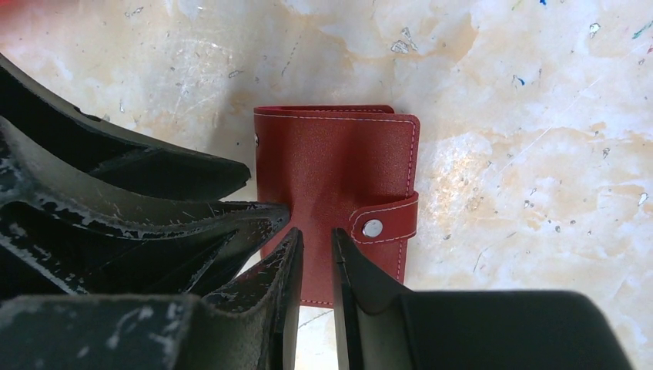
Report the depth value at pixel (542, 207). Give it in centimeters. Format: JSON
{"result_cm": 16.9}
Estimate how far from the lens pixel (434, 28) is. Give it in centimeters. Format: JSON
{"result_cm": 15.6}
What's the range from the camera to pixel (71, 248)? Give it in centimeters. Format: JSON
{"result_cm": 8.0}
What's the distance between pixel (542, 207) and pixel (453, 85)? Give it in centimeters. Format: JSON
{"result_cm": 7.8}
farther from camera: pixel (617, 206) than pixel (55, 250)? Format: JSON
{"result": true}
